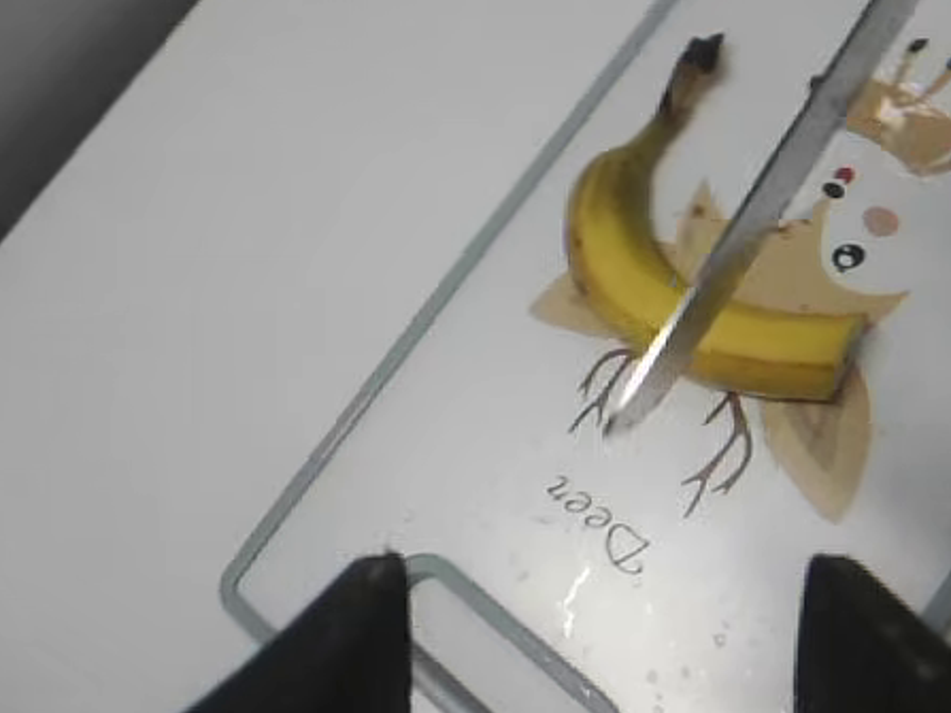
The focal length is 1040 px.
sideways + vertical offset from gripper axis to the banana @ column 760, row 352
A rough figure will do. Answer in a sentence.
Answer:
The in-plane displacement from the gripper axis to the banana @ column 760, row 352 amounts to 6 cm to the right and 5 cm down.
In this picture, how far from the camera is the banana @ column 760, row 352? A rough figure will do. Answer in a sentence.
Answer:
As far as I can tell, the banana @ column 760, row 352 is 35 cm from the camera.
